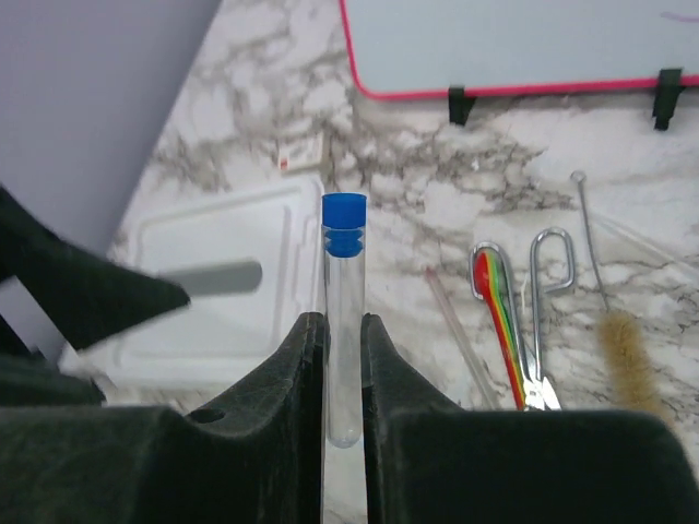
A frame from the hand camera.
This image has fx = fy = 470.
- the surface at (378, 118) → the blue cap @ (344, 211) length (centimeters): 36.2
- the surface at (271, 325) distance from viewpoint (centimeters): 44.5
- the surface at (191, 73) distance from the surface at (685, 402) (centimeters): 67.0
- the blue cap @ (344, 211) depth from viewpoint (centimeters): 13.2
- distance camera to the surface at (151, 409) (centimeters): 3.5
